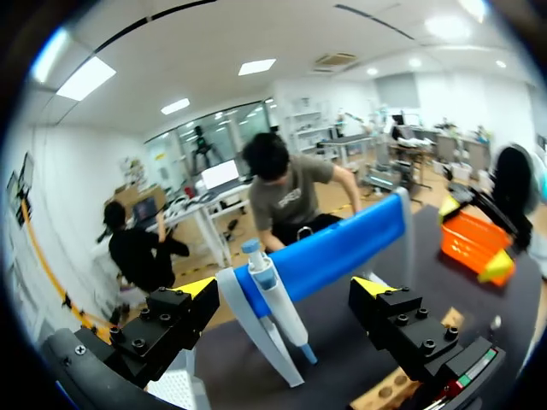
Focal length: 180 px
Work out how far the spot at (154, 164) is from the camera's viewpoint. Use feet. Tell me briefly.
Looks like 14.5 feet.
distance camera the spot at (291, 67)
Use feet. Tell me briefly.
Estimated at 10.2 feet.
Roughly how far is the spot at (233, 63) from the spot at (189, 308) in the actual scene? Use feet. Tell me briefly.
Estimated: 11.7 feet.
